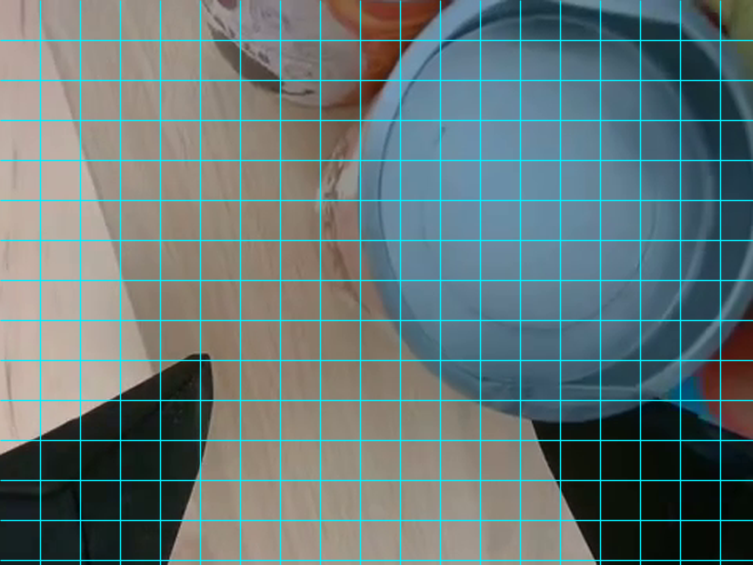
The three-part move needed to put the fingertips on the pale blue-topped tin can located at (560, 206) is 0.027m to the right, 0.039m up and 0.013m back.
